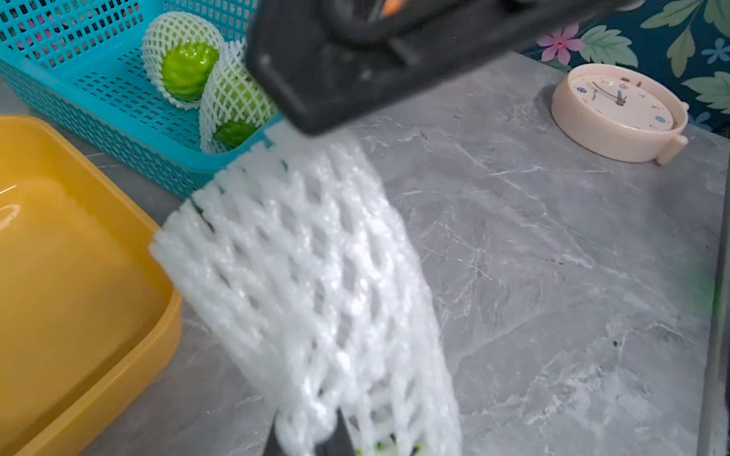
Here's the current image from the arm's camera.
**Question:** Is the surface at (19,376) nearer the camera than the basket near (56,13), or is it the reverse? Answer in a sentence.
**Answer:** From the camera's viewpoint, the closer of the surface at (19,376) and the basket near (56,13) is the surface at (19,376).

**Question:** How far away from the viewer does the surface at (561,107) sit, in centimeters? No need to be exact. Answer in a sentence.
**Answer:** The estimated depth of the surface at (561,107) from the camera is 51cm.

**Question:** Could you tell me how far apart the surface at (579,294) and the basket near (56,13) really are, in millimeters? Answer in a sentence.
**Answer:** The direct distance between the surface at (579,294) and the basket near (56,13) works out to 573mm.

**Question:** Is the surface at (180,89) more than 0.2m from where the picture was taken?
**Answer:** yes

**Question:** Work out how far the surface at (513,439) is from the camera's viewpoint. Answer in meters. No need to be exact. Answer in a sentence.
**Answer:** The estimated depth of the surface at (513,439) from the camera is 0.29m.

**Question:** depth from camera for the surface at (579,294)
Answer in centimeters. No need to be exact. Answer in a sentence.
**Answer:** Measured from the camera, the surface at (579,294) is 37cm away.

